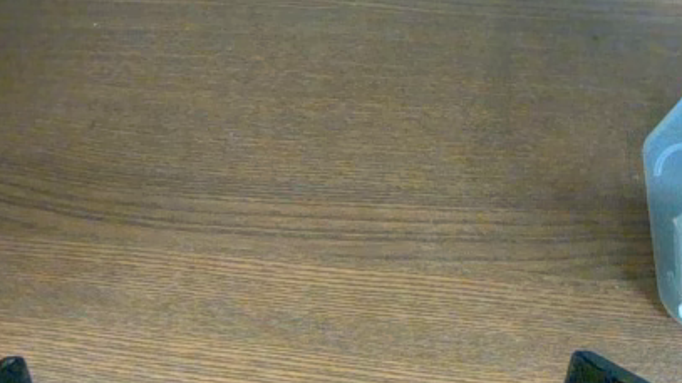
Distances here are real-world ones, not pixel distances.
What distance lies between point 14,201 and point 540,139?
0.316m

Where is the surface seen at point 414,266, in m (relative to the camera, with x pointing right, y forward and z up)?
(0.039, 0.295, -0.040)

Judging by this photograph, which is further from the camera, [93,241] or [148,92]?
[148,92]

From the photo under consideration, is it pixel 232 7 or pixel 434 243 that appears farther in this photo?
pixel 232 7

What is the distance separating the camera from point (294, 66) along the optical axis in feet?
1.158

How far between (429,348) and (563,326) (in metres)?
0.069

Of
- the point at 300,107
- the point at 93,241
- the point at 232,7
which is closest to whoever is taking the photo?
the point at 93,241

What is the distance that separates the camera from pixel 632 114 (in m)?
0.336

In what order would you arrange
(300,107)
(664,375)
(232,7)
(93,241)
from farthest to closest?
1. (232,7)
2. (300,107)
3. (93,241)
4. (664,375)

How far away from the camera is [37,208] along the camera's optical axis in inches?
12.24

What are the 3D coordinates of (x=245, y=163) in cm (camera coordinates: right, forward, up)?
(-5.7, 32.3, 1.7)

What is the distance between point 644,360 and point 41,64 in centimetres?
40.0

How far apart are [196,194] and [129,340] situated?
3.48 inches

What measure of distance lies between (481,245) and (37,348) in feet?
0.802

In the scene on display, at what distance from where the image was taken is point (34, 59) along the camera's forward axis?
0.358 metres

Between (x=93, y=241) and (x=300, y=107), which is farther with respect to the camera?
(x=300, y=107)

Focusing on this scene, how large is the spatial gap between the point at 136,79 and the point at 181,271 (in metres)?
0.139

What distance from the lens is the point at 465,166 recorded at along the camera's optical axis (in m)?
0.321

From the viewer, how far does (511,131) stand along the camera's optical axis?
0.331 m

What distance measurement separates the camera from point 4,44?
364 mm

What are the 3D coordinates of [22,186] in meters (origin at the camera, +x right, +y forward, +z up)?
(-0.194, 0.317, 0.003)

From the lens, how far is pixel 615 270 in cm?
29.5

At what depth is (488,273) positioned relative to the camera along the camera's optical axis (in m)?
0.294
